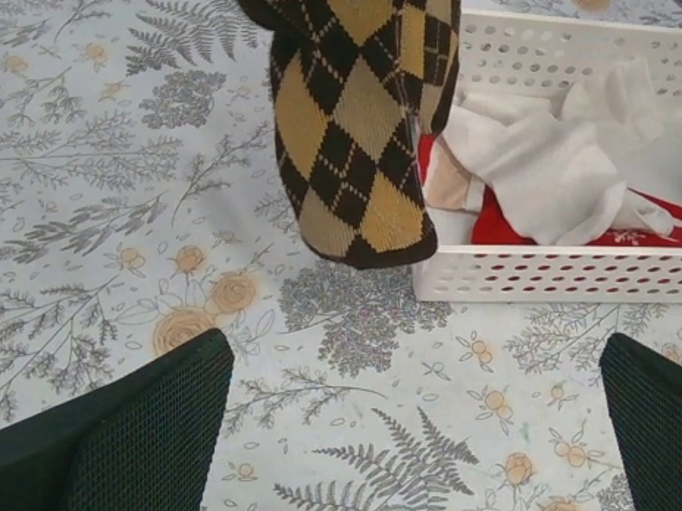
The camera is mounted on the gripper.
The surface at (438, 486) appears at a camera distance of 36.6 centimeters.
The surface at (230, 269) appears at a camera distance of 43.5 centimeters.
The surface at (631, 278) appears at a camera distance of 39.3 centimeters.
The surface at (37, 119) appears at a camera distance of 49.3 centimeters.
The surface at (453, 336) appears at a camera distance of 41.4 centimeters.
